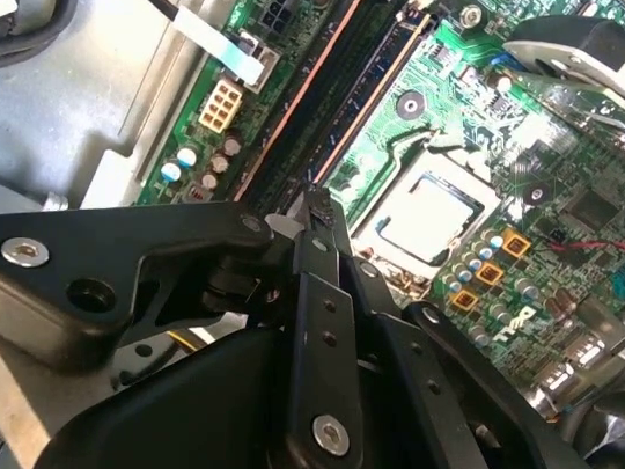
the spot at pixel (x=524, y=368) or the spot at pixel (x=414, y=407) nearer to camera
The spot at pixel (x=414, y=407).
How far away does the spot at pixel (x=159, y=411) sit from the point where this was shot?
2.4 in.
Give me the depth of the spot at pixel (x=595, y=373).
9.5 in.
The spot at pixel (x=2, y=94) — depth?
7.8 in.
Give me the direct distance from the spot at pixel (x=442, y=231) to the spot at pixel (x=595, y=373).
4.6 in.
Camera distance of the spot at pixel (x=442, y=231)?
8.5 in.
